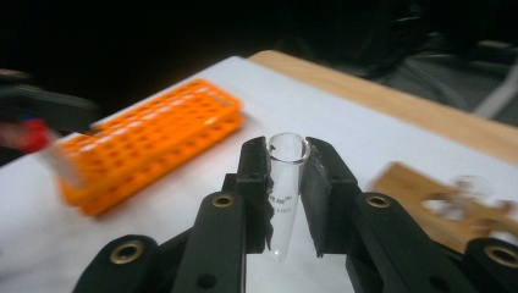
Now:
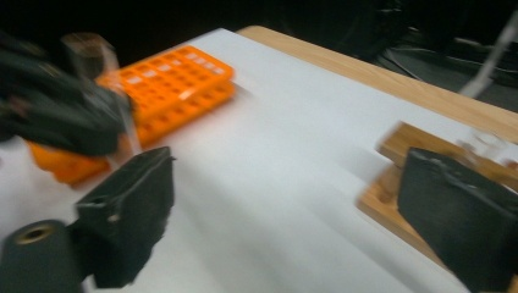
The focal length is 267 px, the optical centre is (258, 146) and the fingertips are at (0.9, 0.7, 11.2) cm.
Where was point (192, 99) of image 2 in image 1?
[202, 132]
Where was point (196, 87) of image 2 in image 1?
[206, 120]
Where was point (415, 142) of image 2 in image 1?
[407, 183]
